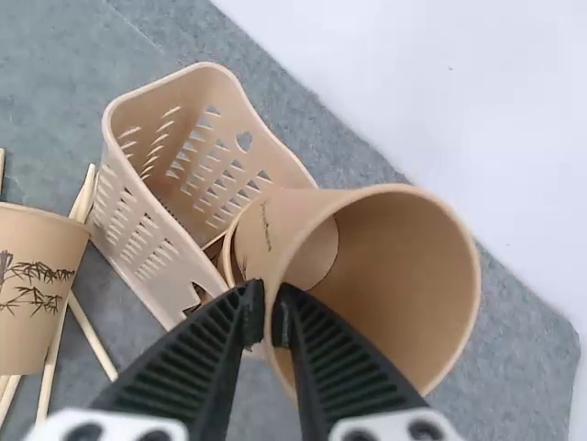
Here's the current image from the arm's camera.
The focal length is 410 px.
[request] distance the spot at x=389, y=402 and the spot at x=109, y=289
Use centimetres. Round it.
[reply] 27 cm.
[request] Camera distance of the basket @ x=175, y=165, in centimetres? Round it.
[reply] 30 cm.
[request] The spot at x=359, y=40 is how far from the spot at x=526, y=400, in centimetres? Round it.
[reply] 45 cm.
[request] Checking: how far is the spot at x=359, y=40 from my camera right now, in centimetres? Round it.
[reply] 39 cm.
